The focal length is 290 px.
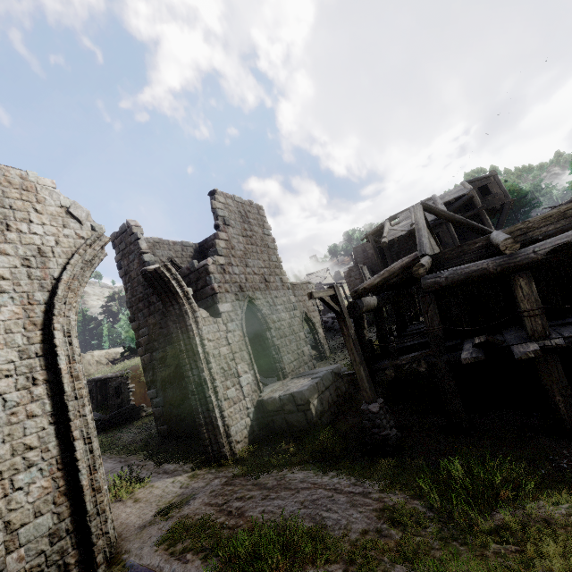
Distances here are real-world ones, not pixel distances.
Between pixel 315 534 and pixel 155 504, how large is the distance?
4.80 metres

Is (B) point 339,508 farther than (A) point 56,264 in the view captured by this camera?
No

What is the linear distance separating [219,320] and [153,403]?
6211 mm

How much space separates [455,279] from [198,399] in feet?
28.4

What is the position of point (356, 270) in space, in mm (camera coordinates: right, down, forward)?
(10242, -2283, 41750)

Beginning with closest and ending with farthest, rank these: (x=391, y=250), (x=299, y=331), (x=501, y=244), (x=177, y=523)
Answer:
(x=177, y=523) → (x=501, y=244) → (x=299, y=331) → (x=391, y=250)

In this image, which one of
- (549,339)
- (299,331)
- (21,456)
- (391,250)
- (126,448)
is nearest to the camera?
(21,456)

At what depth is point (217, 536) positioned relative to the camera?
587 cm

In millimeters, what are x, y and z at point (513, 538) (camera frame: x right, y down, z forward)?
(3479, 3862, 4375)

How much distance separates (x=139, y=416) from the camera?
59.8 feet

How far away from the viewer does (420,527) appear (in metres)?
4.96

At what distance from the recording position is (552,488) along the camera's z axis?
5.23m

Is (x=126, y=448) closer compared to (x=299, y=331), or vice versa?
(x=126, y=448)

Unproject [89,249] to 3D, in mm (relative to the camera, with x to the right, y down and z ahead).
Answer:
(-5388, -994, 7855)

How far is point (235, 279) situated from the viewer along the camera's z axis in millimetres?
12734

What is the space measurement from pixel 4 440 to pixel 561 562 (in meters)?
9.13

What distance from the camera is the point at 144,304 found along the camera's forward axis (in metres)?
13.8

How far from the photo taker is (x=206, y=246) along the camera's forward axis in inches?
760

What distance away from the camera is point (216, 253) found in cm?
1229

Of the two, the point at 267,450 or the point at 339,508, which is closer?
the point at 339,508

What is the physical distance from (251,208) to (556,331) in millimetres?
13677

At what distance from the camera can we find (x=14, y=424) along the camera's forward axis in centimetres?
559

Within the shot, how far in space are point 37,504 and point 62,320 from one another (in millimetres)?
3639
